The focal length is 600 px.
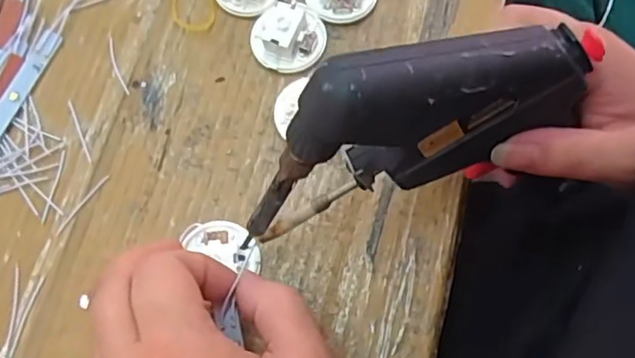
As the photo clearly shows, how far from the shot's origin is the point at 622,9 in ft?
2.387

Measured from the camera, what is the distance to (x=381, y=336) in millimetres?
274

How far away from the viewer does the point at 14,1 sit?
1.072 feet

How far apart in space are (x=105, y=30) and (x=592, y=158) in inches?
9.87

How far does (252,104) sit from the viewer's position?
0.309m

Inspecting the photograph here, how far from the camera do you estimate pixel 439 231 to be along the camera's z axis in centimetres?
28.5

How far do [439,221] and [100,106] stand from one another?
182mm

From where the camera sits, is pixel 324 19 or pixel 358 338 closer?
pixel 358 338

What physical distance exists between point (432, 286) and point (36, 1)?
25.6 centimetres

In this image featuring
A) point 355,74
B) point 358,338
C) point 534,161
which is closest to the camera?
point 355,74

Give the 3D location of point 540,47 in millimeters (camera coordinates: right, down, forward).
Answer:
(78, -46, 209)

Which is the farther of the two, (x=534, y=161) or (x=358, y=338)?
(x=358, y=338)

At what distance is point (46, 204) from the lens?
0.979ft

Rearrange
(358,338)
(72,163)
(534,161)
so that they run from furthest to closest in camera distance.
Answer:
(72,163)
(358,338)
(534,161)

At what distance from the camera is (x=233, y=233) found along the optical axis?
11.33 inches

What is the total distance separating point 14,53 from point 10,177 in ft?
0.220

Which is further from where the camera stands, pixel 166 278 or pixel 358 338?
pixel 358 338

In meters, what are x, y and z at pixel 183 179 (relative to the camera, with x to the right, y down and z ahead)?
(-0.066, 0.000, 0.299)

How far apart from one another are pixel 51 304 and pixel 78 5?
15.9 cm

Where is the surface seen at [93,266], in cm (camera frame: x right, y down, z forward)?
(-10.7, 4.2, 28.9)

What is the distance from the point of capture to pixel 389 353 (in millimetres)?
272

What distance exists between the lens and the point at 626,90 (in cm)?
24.5

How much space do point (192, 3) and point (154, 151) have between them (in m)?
0.085
